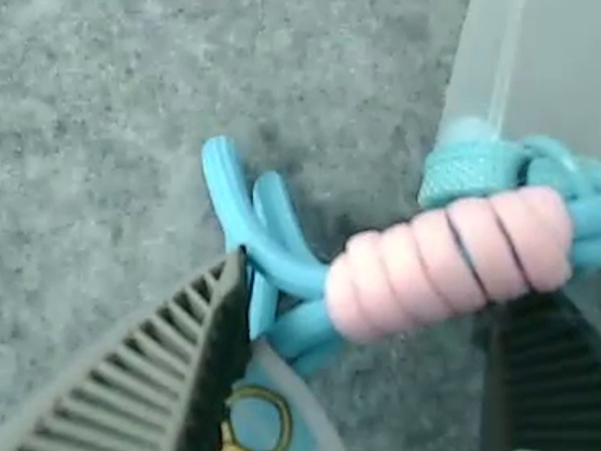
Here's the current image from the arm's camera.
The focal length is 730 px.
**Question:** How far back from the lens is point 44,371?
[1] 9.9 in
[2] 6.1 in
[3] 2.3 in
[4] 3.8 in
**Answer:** 2

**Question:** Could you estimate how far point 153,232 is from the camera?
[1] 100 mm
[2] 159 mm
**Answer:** 2

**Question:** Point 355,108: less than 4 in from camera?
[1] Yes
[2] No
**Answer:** 2

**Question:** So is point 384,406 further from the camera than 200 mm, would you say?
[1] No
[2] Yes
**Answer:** 1

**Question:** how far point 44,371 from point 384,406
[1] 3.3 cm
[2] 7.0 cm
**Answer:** 2

